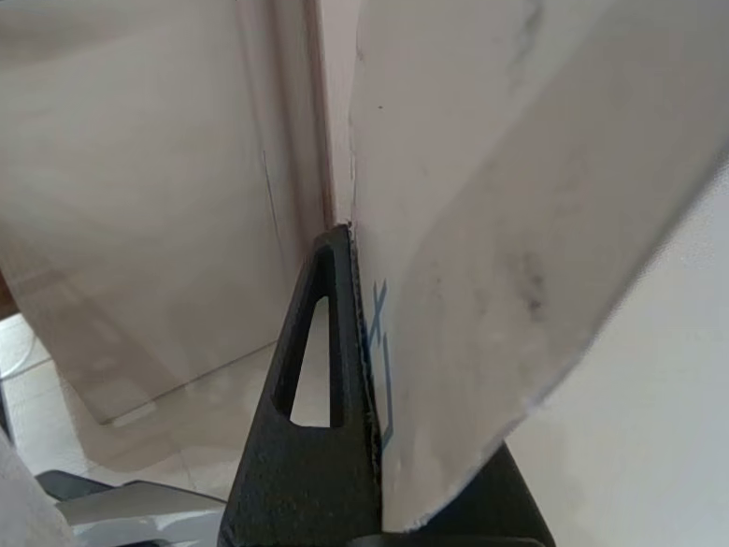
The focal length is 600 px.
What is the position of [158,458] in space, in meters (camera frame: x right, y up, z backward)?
(-0.360, -0.321, -0.999)

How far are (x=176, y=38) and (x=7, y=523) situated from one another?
21.27 inches

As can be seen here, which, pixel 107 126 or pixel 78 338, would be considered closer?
pixel 107 126

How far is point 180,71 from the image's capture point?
0.71 metres

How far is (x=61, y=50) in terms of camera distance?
2.022 feet

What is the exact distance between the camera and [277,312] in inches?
42.83

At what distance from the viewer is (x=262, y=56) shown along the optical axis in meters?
0.77

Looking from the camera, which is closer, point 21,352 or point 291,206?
point 291,206

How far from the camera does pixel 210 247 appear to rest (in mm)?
911

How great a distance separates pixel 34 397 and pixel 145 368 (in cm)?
28.9

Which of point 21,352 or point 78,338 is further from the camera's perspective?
point 21,352

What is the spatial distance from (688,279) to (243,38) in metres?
0.60

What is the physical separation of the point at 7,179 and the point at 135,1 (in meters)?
0.26

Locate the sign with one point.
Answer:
[501, 223]

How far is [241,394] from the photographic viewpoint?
106.4 centimetres

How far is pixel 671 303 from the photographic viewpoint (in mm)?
316

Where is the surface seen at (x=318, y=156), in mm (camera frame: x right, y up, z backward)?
(-79, 188, -964)

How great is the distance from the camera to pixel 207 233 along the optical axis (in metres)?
0.89
